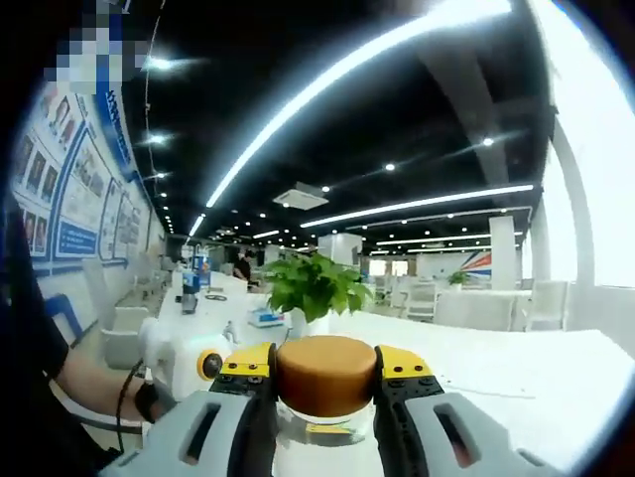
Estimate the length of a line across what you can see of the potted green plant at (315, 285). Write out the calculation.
True size ≈ 24.8 cm
Edge pixels: (280, 310), (342, 266)
Size in pixels = √((342 − 280)² + (310 − 266)²) = 76 px
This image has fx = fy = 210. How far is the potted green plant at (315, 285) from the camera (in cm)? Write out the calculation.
Depth = focal length × true size / size in pixels = 210 × 24.8 / 76 = 68.5 cm
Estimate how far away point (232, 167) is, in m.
3.15
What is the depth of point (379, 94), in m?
1.82
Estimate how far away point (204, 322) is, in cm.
71.7
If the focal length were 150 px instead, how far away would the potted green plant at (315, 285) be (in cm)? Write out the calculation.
Depth = focal length × true size / size in pixels = 150 × 24.8 / 76 = 48.9 cm
